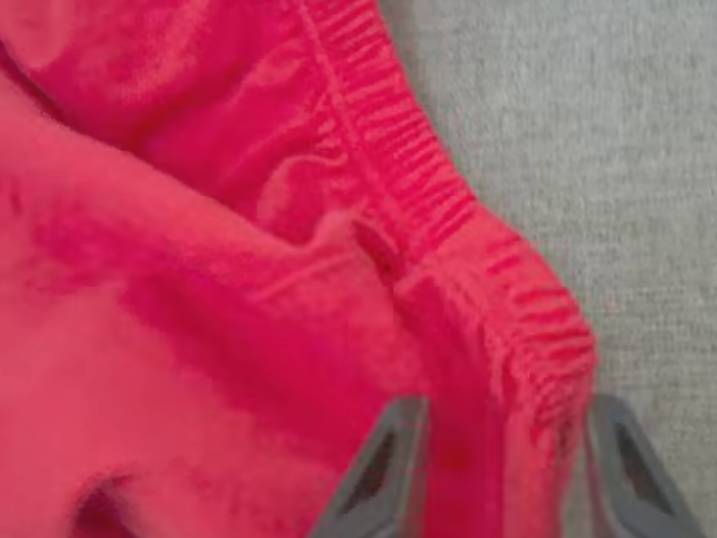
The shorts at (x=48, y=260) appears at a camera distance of 0.152 m.
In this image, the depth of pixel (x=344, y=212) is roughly 0.141 m.
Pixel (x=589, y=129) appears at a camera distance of 0.141 m.
